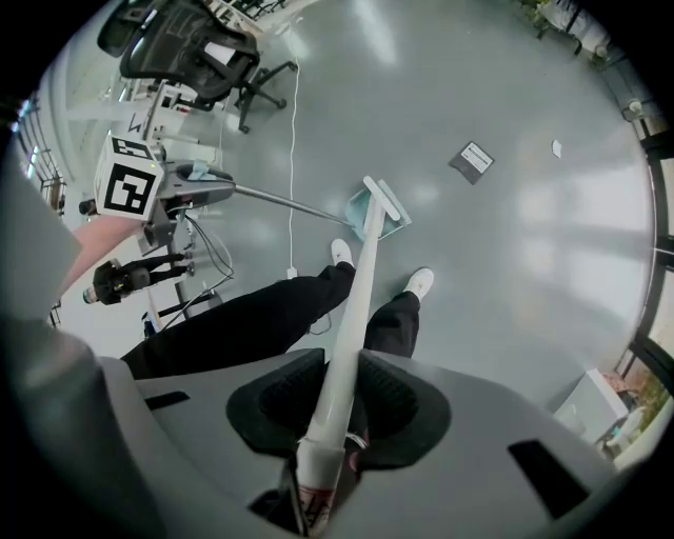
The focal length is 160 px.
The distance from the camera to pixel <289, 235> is 1.00m.
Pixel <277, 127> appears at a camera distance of 0.87m.
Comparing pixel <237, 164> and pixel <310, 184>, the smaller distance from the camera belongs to pixel <310, 184>.
